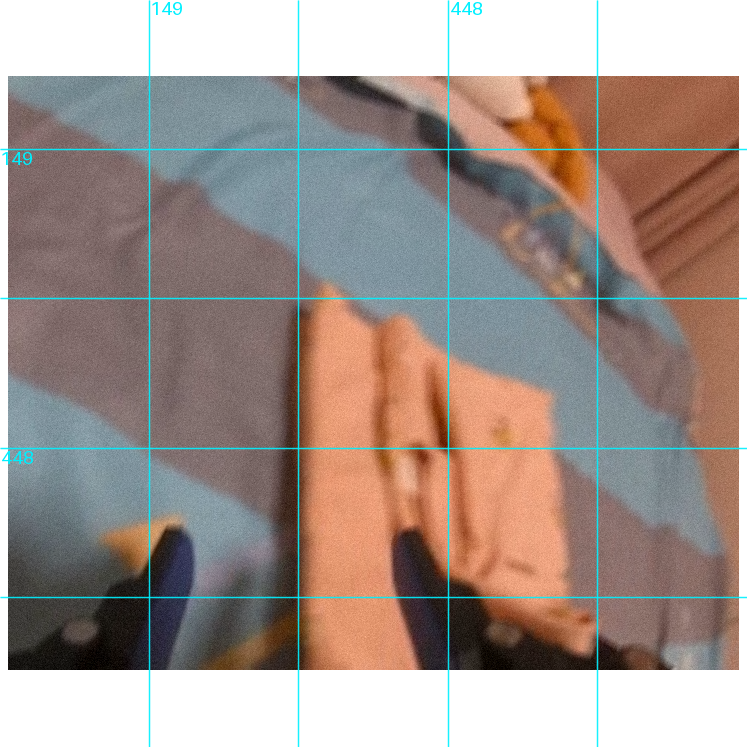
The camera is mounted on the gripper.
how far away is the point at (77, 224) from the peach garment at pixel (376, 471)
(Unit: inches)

7.7

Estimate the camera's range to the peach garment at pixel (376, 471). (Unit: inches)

8.7

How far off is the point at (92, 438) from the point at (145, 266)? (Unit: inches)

3.9

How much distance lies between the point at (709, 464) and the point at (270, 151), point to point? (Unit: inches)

58.9

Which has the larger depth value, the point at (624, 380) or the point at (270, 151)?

point at (624, 380)

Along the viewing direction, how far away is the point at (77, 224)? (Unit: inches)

8.0

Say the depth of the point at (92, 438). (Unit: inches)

6.3

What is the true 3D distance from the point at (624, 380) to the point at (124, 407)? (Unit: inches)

28.2

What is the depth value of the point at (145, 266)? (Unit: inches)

8.6

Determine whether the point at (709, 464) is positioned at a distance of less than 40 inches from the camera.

No

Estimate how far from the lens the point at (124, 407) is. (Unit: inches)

6.9

